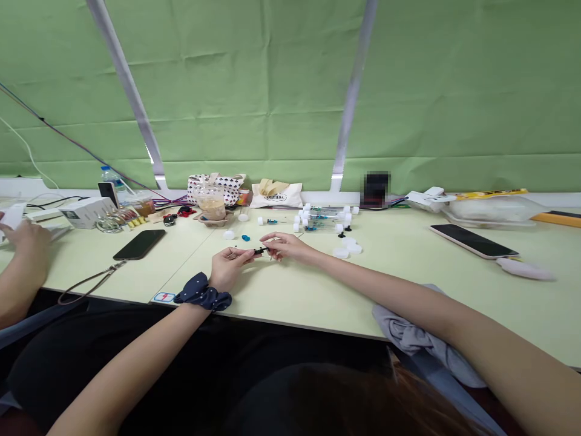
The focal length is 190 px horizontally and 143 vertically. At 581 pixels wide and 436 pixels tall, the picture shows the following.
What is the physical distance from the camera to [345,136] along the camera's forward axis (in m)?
0.699

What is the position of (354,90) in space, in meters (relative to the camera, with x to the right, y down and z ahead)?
(0.181, -0.499, 0.611)

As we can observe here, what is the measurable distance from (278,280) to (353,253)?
0.709 feet

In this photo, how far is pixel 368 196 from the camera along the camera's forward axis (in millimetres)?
750

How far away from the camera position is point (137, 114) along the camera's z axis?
2.189 ft

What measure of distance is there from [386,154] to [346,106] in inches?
9.38

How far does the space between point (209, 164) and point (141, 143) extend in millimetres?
298

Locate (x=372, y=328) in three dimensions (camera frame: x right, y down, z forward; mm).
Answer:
(122, 225, 319)

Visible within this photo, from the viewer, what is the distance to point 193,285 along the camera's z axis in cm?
29.7

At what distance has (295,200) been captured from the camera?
747 mm

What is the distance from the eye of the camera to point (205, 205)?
0.557 m

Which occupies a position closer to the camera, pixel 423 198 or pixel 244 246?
pixel 244 246

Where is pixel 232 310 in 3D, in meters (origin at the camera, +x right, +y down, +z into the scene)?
(-0.105, 0.221, 0.331)

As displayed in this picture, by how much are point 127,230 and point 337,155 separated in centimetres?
81.3

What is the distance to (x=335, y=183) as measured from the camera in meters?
0.768

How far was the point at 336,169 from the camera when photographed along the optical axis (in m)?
0.749

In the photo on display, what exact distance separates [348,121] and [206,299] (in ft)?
2.508

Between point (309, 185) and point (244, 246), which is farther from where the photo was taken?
point (309, 185)

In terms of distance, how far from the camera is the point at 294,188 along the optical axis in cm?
75.3

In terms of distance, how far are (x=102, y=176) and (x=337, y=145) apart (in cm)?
97.9
